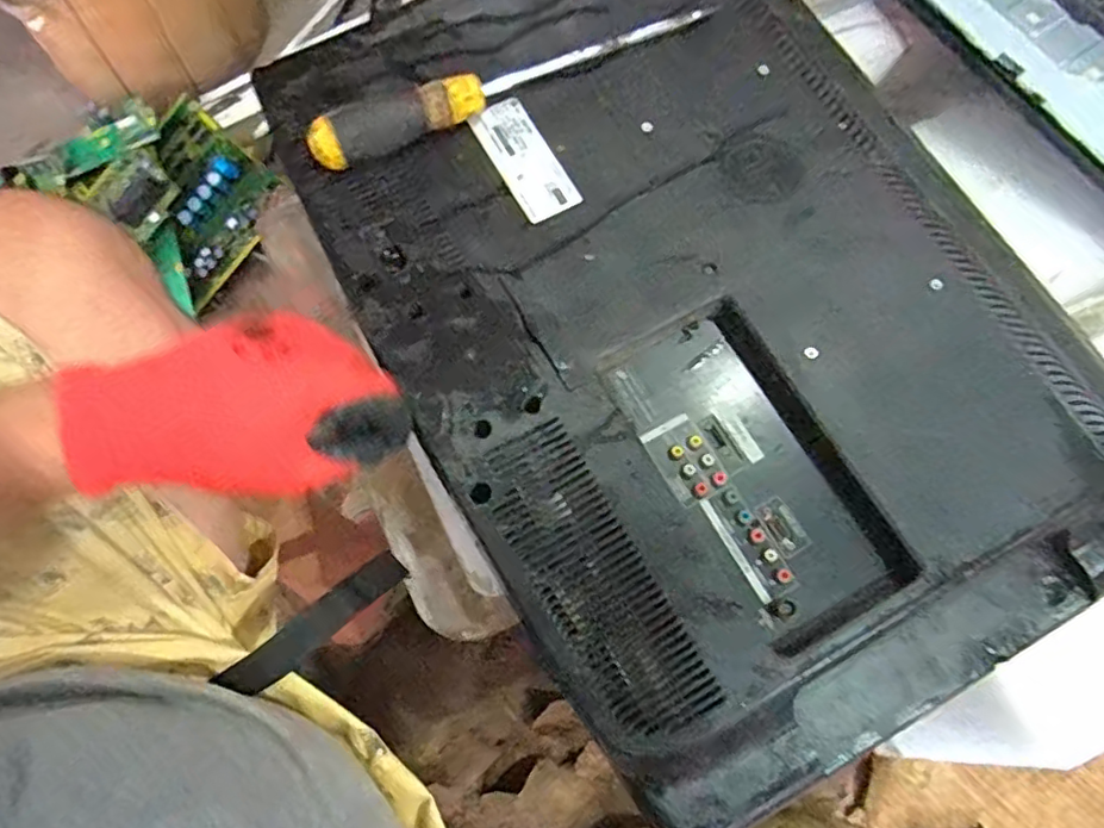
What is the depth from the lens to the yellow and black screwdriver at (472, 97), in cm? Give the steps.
Edge pixels: (306, 151), (713, 9)
True size across the view ≈ 30.2 cm
Apparent size = √((713 − 306)² + (151 − 9)²) = 431 px
Focal length ≈ 680 px
Distance from the camera = focal length × true size / apparent size = 680 × 30.2 / 431 = 47.6 cm
